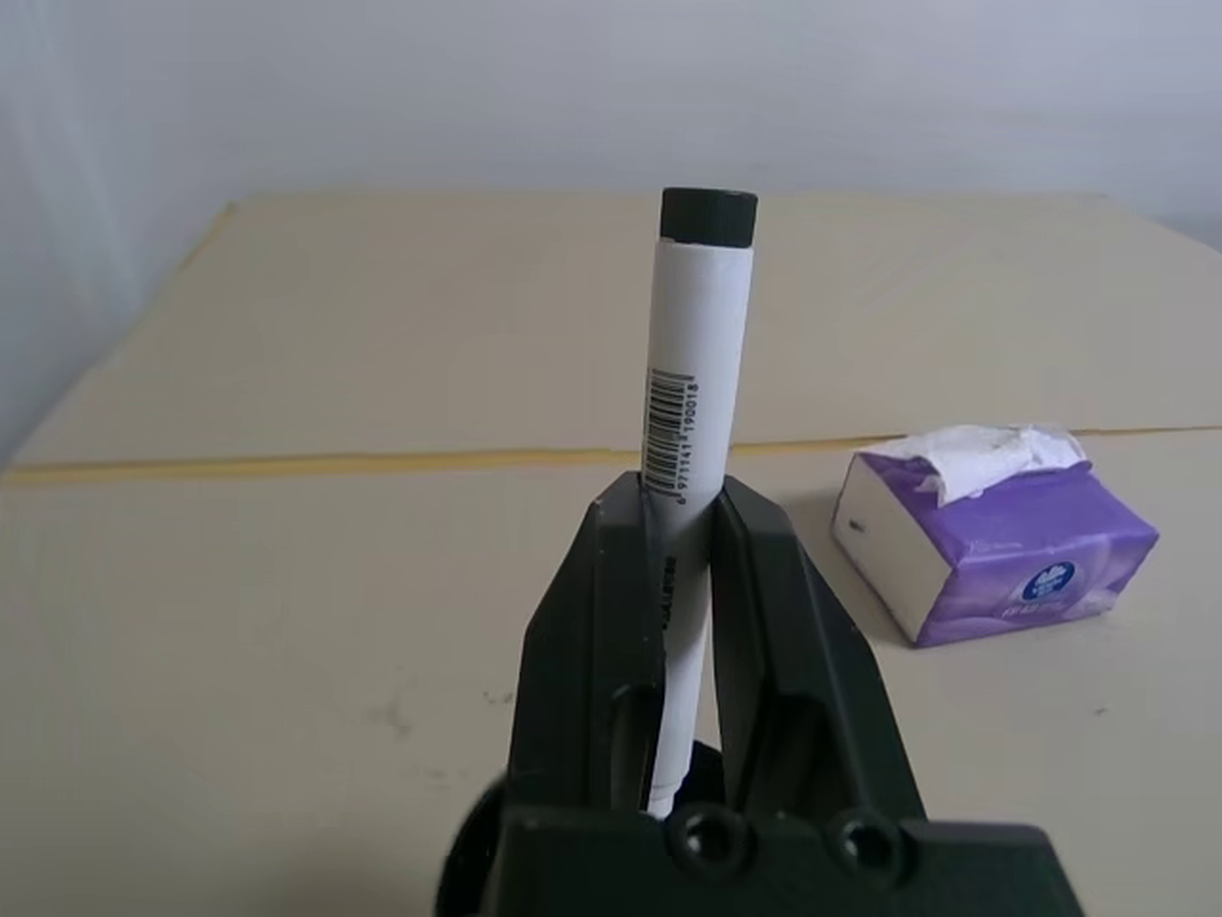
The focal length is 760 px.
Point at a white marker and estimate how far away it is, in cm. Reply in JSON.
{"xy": [701, 262], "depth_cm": 10.9}
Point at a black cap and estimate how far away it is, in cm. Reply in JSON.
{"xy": [697, 214], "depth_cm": 10.7}
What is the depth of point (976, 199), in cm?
96.4
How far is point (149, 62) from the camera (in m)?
0.75
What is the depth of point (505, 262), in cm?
72.4
